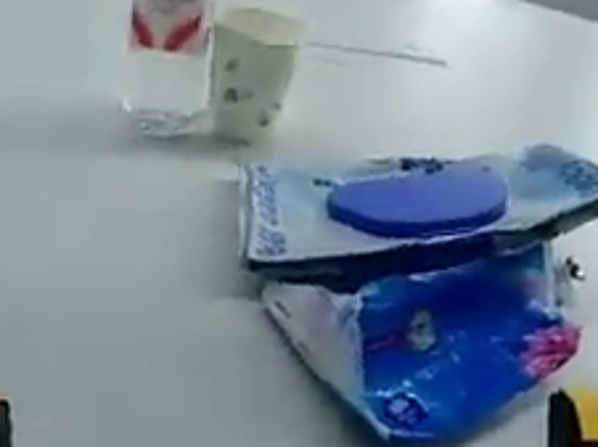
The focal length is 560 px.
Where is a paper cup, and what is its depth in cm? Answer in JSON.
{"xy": [257, 43], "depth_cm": 35.0}
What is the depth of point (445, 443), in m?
0.213
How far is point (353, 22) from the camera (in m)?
0.734
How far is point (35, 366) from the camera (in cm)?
20.6
